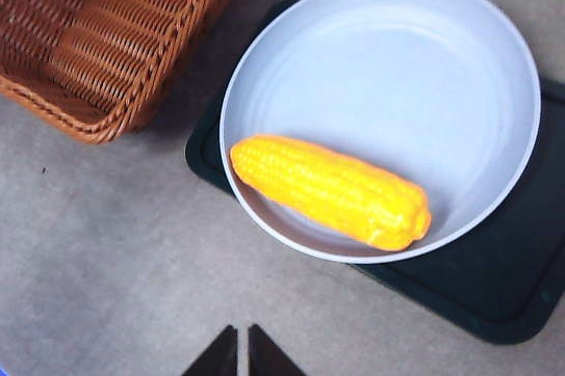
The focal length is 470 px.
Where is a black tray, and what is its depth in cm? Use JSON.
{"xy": [494, 282], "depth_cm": 28.1}
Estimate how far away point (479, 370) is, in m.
0.275
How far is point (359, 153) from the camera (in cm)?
32.6
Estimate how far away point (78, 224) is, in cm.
39.1
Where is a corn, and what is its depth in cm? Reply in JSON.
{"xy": [353, 196], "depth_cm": 27.2}
